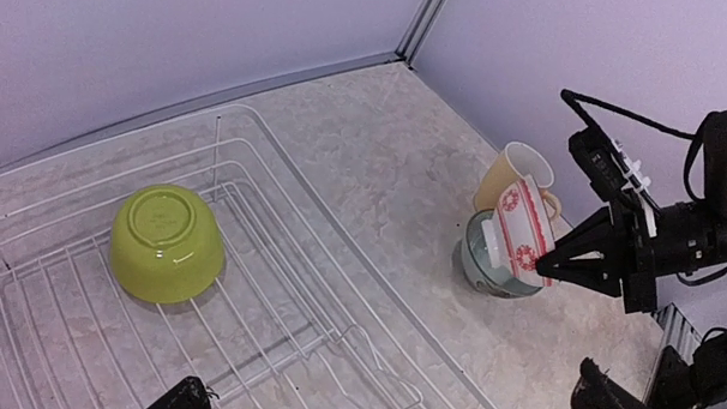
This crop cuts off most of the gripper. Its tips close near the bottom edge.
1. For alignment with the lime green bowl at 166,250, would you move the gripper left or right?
I'd say left.
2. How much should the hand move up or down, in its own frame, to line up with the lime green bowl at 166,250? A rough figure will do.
Shift 9cm down.
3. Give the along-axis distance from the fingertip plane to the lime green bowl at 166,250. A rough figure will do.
19cm from the fingertips.
